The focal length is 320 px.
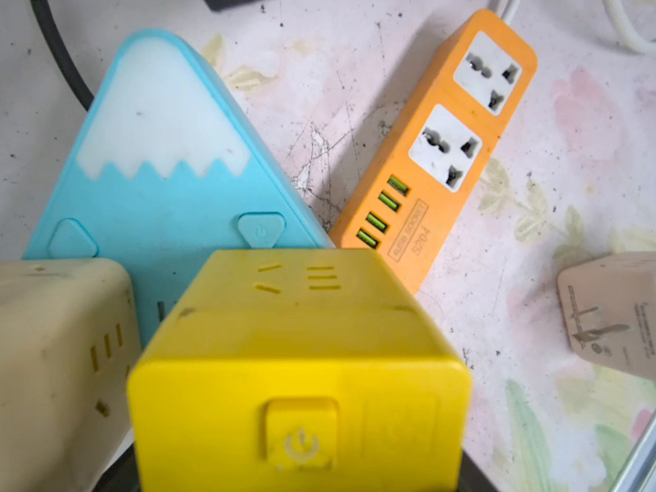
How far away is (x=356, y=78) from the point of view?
0.660 feet

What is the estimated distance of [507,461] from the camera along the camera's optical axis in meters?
0.221

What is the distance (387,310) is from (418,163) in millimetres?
123

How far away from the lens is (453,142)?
0.182m

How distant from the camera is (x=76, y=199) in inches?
3.97

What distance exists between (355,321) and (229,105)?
0.253ft

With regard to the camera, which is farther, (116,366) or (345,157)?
(345,157)

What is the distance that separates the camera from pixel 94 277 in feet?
0.300

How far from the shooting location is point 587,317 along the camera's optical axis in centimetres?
21.7

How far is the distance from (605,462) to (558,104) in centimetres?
23.2

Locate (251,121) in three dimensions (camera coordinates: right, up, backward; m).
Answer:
(-0.045, 0.068, -0.183)

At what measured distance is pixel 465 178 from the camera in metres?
0.183

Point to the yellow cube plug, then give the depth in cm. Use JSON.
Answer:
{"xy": [292, 382], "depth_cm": 5.3}

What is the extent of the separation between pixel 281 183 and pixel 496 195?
174mm

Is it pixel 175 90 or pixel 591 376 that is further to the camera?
pixel 591 376

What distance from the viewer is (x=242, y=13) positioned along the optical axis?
18.3 centimetres

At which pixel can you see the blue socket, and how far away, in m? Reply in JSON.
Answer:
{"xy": [163, 158], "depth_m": 0.101}

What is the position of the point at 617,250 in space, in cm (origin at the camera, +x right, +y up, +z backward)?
(20.4, -0.3, -25.1)

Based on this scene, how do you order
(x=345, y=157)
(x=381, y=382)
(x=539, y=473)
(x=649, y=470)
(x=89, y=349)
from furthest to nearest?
(x=649, y=470)
(x=539, y=473)
(x=345, y=157)
(x=89, y=349)
(x=381, y=382)
